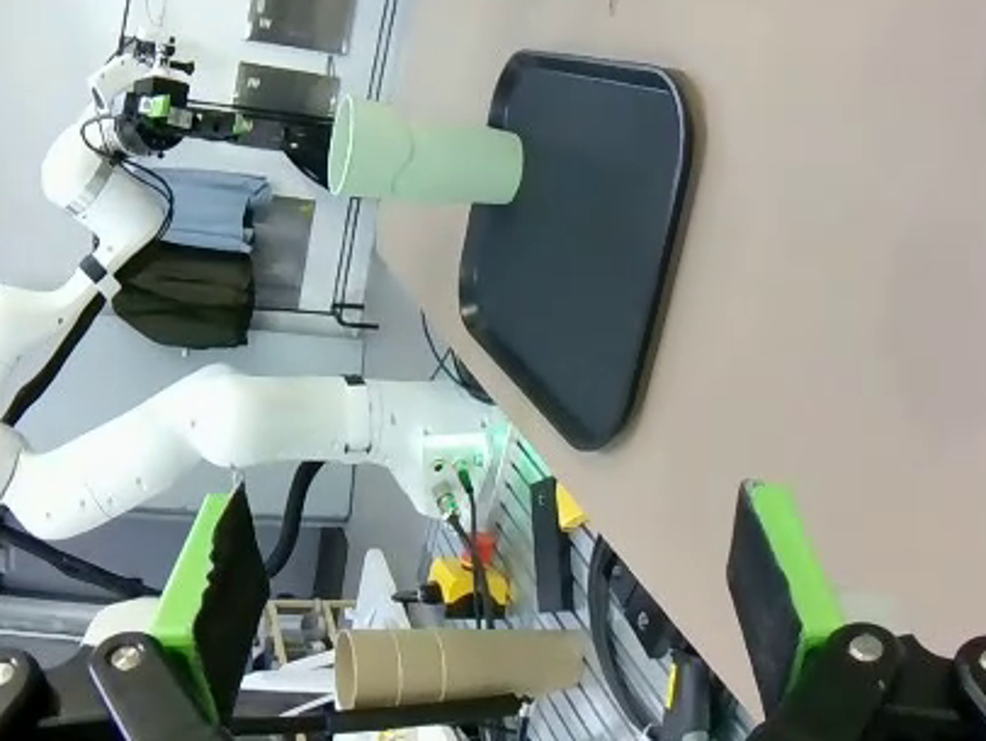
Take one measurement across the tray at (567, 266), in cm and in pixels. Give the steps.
Real span ≈ 26.3 cm
Opposite edges: (538, 408), (606, 62)
Span in the image = √((606 − 538)² + (408 − 62)²) = 353 px
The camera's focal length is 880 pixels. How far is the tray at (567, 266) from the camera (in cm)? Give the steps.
Distance = focal length × real span / span in the image = 880 × 26.3 / 353 = 65.6 cm
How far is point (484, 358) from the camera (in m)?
0.807
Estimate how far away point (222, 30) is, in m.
4.037
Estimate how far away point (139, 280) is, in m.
3.971
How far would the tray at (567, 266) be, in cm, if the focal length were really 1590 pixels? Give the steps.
Distance = focal length × real span / span in the image = 1590 × 26.3 / 353 = 118.5 cm
